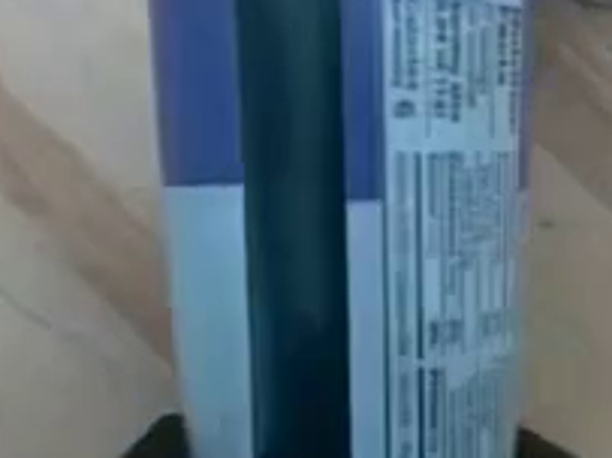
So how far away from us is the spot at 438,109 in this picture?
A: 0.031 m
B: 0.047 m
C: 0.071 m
C: 0.071 m

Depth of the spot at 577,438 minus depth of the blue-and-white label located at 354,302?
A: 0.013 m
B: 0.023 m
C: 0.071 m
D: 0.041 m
B: 0.023 m

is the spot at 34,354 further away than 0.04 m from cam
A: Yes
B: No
A: Yes

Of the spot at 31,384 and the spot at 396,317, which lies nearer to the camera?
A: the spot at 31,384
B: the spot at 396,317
B: the spot at 396,317

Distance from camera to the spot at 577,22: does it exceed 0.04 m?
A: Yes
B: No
A: Yes

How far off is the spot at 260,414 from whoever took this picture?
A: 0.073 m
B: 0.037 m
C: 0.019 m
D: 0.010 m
A: 0.073 m

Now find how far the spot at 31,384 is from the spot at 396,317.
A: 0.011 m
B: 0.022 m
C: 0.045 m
C: 0.045 m

